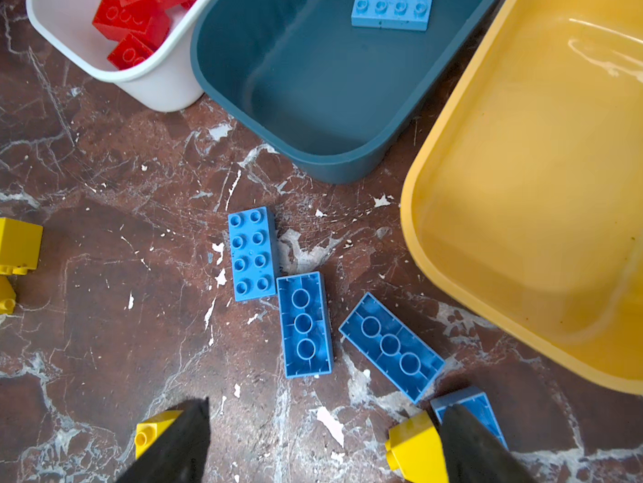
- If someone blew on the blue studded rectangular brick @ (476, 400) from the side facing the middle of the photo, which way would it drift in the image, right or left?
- Right
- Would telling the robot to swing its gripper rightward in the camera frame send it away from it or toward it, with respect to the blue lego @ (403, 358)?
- Toward it
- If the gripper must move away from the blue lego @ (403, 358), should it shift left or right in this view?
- Left
